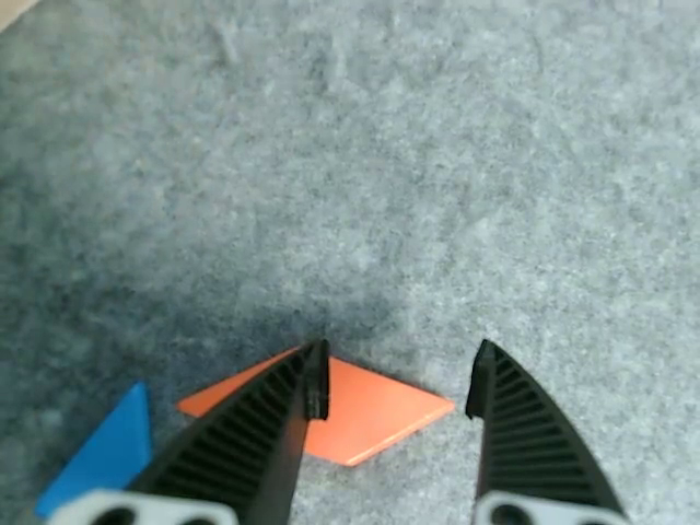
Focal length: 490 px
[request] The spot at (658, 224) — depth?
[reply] 18.1 cm from the camera.
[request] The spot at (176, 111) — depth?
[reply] 14.5 cm from the camera.
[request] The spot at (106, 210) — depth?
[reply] 13.5 cm from the camera.
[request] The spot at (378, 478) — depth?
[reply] 14.1 cm from the camera.
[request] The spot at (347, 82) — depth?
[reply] 16.1 cm from the camera.
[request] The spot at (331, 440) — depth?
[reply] 13.3 cm from the camera.
